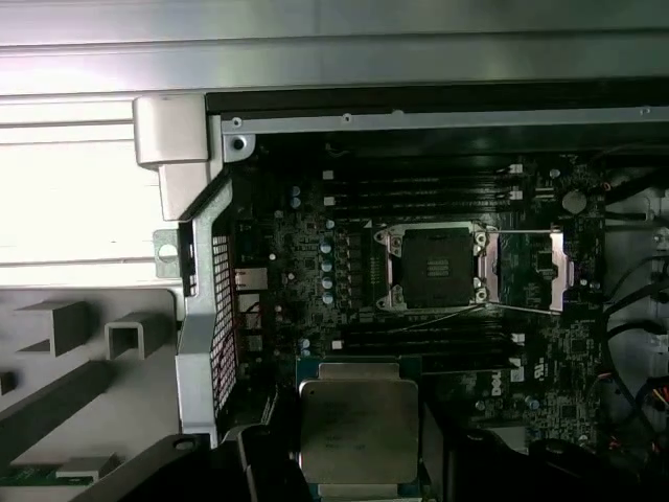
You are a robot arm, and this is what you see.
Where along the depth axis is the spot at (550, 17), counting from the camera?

348mm

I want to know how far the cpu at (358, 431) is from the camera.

143mm

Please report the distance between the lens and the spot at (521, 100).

186mm

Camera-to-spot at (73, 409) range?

317mm

